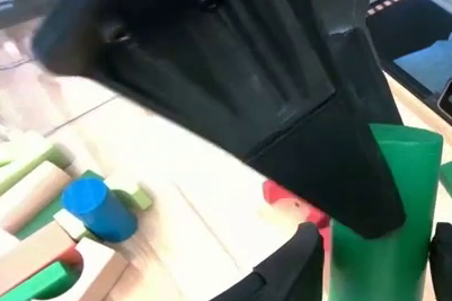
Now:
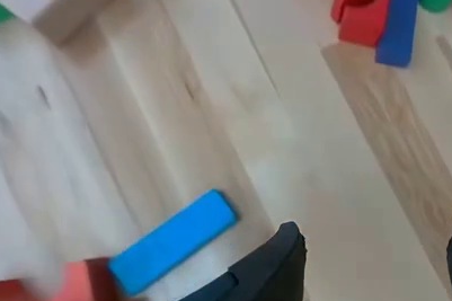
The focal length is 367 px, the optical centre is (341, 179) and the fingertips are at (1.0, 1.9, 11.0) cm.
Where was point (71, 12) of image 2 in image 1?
[93, 299]
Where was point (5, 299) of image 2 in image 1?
out of view
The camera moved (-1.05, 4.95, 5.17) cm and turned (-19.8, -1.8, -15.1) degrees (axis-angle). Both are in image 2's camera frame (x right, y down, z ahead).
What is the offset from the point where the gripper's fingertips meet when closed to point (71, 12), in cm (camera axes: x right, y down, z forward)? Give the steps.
Same point in image 1: (93, 299)
Lens distortion: small
With the camera's turn undone = (93, 299) rotated by (19.8, 1.8, 15.1) degrees = (109, 105)
Parallax in y = 105 - 12 = 93 px
Pixels from centre = 105 - 179 = -74 px
Depth = (focal length * move down - pixels from centre * move ahead) / parallax = (367 * 4.95 - (-74) * 5.17) / 93 = (1816.65 - (-382.58)) / 93 = 2199.23 / 93 = 23.6 cm
Right of the camera: about -17.6 cm
Down from the camera: about -10.9 cm
Offset = (right, down, depth) - fingertips = (-17.6, -10.9, 23.6) - (1.0, 1.9, 11.0) = (-18.6, -12.8, 12.6) cm
Would the fingertips close on that exact spot? no
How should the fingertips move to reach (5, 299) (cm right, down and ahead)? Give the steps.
Same point in image 1: out of view, so can't triangulate
Estimated depth: about 19.5 cm
Right of the camera: about -18.2 cm
Down from the camera: about 6.5 cm
Offset = (right, down, depth) - fingertips = (-18.2, 6.5, 19.5) - (1.0, 1.9, 11.0) = (-19.2, 4.6, 8.5) cm
Would the fingertips close on that exact spot? no
